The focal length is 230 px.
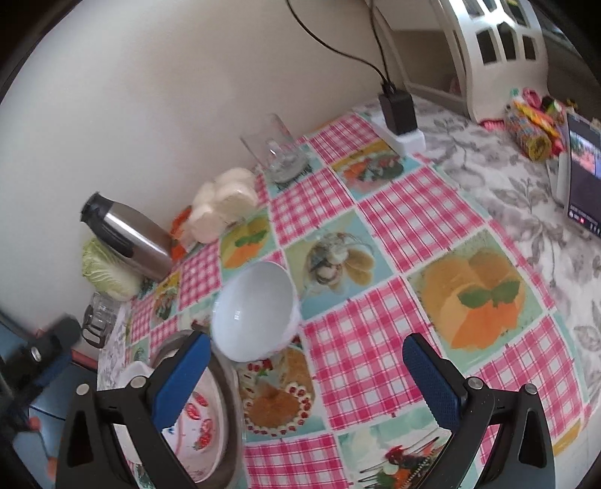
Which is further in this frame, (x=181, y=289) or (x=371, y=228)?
(x=181, y=289)

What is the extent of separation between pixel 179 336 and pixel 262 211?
0.835 feet

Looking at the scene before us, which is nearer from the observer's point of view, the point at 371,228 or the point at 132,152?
the point at 371,228

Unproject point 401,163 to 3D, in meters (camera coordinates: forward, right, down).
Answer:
(0.300, 0.146, -0.153)

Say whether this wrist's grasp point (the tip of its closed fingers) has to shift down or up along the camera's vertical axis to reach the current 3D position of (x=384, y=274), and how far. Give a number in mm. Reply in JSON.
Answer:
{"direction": "up", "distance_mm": 26}

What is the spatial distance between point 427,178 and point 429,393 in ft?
0.924

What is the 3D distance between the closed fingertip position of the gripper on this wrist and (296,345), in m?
0.133

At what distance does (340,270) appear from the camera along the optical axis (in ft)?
0.879

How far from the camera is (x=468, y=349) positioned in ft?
0.523

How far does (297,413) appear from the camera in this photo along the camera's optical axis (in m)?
0.207

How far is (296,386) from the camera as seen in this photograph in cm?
22.5

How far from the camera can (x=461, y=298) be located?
184mm

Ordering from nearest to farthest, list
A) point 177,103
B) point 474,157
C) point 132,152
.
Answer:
point 474,157 → point 177,103 → point 132,152

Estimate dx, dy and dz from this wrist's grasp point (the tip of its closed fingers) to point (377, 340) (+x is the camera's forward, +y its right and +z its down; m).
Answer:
(0.080, 0.070, 0.037)

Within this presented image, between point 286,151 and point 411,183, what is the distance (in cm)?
21.2

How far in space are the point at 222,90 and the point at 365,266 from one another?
1.599 feet

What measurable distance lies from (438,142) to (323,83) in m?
0.323

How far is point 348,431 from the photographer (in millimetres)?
175

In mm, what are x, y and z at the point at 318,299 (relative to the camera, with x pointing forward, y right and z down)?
(264, 16, 40)

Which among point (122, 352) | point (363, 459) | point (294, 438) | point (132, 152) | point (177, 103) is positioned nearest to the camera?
point (363, 459)

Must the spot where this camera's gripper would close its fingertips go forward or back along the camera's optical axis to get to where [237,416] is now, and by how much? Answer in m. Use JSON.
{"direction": "forward", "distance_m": 0.040}

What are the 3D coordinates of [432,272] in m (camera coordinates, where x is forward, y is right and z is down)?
(0.212, 0.131, 0.007)

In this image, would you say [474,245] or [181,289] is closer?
[474,245]

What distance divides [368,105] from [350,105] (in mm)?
68

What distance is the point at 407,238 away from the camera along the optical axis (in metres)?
0.244

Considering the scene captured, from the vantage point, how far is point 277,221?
36.1 centimetres

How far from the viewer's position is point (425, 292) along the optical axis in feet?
0.677
